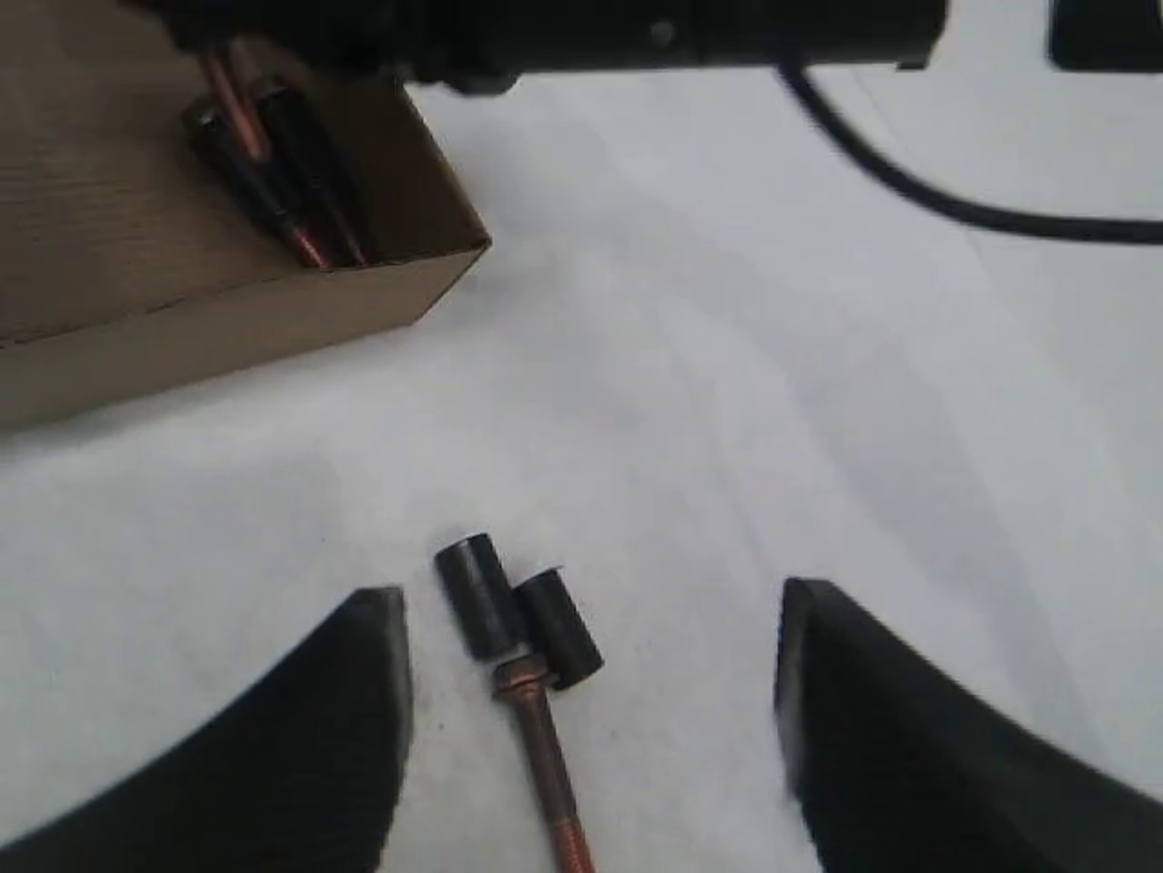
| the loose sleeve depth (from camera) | 28.3 centimeters |
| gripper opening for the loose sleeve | 1.7 centimeters |
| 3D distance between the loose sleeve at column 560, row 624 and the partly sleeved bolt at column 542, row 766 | 4.1 centimeters |
